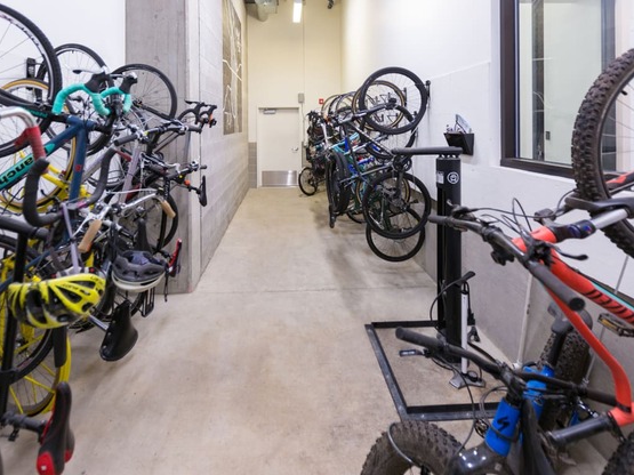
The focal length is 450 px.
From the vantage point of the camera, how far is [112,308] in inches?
91.8

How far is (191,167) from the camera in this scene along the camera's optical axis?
9.77 feet

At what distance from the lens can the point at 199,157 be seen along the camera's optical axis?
384 cm

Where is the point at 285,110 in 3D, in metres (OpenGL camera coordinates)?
(-0.72, 2.88, -10.24)

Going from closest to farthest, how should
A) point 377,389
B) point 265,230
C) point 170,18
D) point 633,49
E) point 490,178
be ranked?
1. point 633,49
2. point 377,389
3. point 490,178
4. point 170,18
5. point 265,230

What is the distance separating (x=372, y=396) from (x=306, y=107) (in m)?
8.86

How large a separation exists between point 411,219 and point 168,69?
2.34 meters

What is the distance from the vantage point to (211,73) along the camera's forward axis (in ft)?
14.9

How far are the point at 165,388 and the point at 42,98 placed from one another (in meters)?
1.54

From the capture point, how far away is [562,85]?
224 centimetres

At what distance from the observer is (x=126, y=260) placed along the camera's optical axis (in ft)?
6.97

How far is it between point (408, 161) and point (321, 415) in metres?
2.38

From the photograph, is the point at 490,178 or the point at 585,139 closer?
the point at 585,139

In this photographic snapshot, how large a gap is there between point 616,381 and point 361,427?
109 centimetres

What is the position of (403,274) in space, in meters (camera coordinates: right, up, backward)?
(0.77, -0.33, -4.02)

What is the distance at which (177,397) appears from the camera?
2.15 meters

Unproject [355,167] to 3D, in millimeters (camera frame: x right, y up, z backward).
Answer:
(373, 676, -4371)

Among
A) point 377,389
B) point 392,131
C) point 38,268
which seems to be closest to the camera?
point 38,268

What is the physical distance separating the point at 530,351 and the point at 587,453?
1.72 ft

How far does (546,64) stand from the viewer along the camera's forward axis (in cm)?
237

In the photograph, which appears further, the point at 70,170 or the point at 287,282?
the point at 287,282

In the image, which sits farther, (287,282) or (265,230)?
(265,230)

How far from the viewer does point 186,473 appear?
5.43ft
